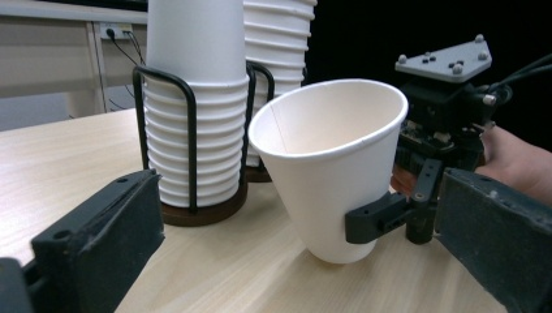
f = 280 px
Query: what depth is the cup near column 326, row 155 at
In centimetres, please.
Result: The cup near column 326, row 155 sits about 14.3 cm away.
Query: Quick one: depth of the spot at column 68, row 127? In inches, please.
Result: It's about 15.6 in away.
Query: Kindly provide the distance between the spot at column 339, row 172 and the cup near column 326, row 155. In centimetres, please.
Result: It's about 1.4 cm.
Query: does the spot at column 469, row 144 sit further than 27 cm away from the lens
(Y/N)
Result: N
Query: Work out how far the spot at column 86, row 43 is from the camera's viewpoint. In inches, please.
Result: Looks like 56.0 in.
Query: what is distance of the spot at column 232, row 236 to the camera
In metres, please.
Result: It's 0.245 m away.
